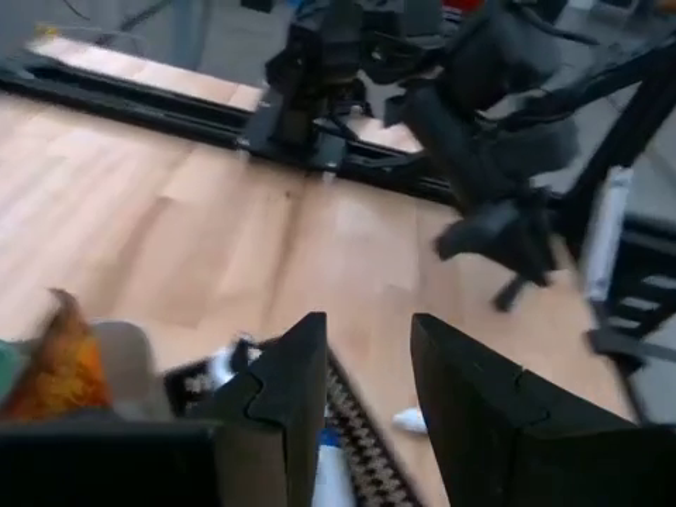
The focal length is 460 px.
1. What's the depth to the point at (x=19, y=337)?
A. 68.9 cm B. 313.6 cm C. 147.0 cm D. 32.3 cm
D
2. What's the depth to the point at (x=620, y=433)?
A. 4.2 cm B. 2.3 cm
A
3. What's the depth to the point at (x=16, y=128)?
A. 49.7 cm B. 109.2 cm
A
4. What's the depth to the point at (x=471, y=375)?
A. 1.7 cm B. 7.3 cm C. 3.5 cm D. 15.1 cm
B
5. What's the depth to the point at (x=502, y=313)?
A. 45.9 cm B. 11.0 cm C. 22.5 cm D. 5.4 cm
A
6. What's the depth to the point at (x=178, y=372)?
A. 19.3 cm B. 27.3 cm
B
